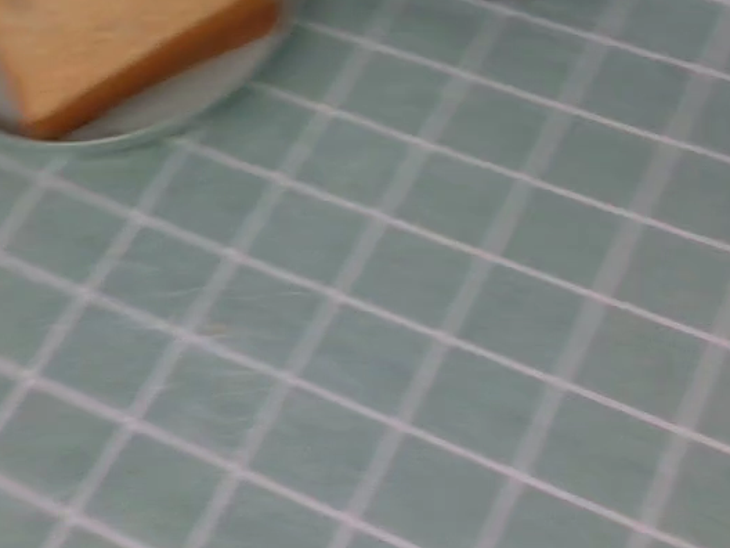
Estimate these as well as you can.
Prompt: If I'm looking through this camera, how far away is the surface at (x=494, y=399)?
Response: 476 mm

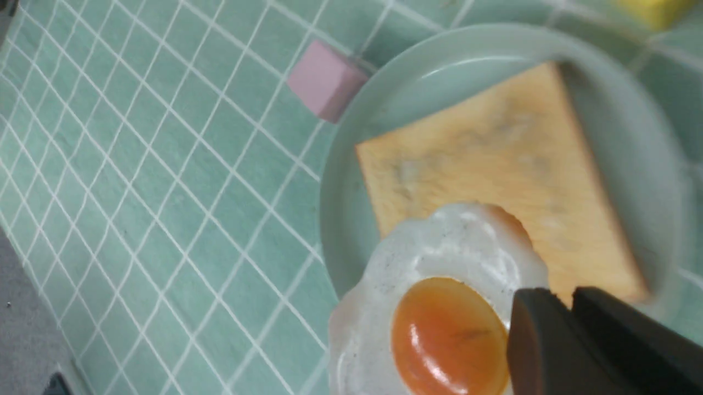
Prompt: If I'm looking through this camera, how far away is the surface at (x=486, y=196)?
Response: 244 mm

